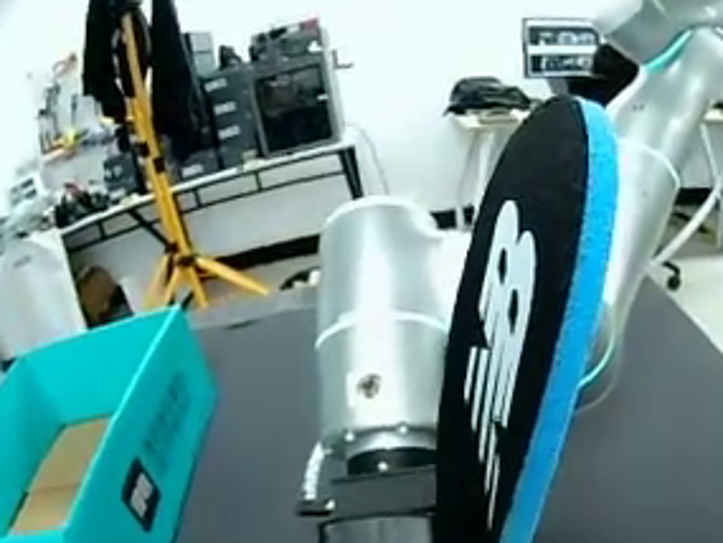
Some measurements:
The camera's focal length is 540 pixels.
[request] Camera distance of the point at (97, 280)? Answer in metres.
[reply] approximately 3.1 m
[request] In this picture, how far from the camera is the point at (528, 26)? Answer in metres.
[reply] approximately 2.6 m
[request] What's the distance to the point at (74, 313) from the camera position? Answer in metres.
[reply] approximately 2.7 m
[request] Tell me the distance from the camera to the point at (140, 419). Answer in metres.
[reply] approximately 0.5 m
[request] In this picture, how far from the camera is the point at (539, 46)? Answer in metres.
[reply] approximately 2.7 m
[request] Work out how far the point at (110, 26) is from the camera's viewpoint. Answer in metres.
[reply] approximately 2.0 m
